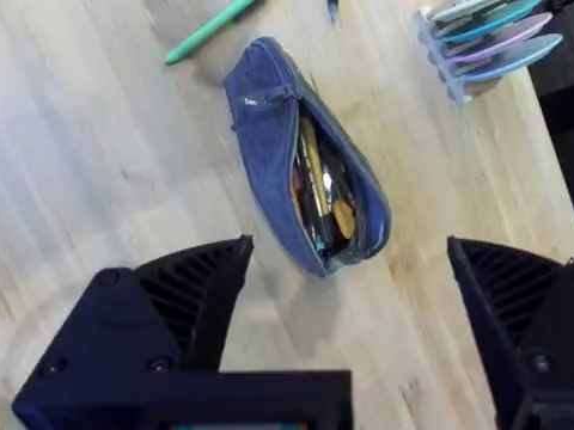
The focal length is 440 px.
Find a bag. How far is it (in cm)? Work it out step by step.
Location: (305, 161)
Edge pixels: (242, 52), (356, 262)
Apparent span = √((356 − 242)² + (262 − 52)²) = 239 px
True span ≈ 23.1 cm
Distance = focal length × true span ÷ apparent span = 440 × 23.1 ÷ 239 = 42.5 cm
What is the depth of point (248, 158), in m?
0.432
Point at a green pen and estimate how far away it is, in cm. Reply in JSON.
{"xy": [195, 40], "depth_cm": 41.7}
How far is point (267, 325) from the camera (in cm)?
45.0
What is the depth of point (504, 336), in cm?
12.2
